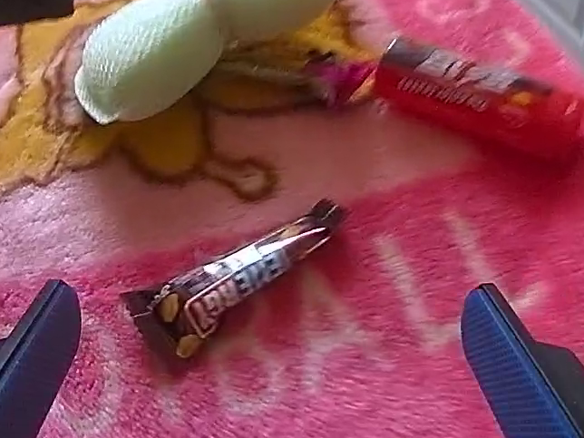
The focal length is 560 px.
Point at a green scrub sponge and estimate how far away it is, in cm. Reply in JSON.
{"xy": [199, 30], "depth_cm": 23.5}
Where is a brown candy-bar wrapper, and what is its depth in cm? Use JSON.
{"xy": [243, 278], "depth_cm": 18.2}
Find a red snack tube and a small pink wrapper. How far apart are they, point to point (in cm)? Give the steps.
Red snack tube: pixel (484, 97), depth: about 20.9 cm
Small pink wrapper: pixel (330, 76), depth: about 24.0 cm
Offset across the image: about 6.0 cm
Depth offset = 24.0 - 20.9 = 3.1 cm
Total distance = sqrt(offset across the image^2 + depth offset^2) = sqrt(6.0^2 + 3.1^2) = 6.8 cm
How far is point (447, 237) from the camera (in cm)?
19.6
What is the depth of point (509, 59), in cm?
25.8
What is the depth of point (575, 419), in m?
0.070
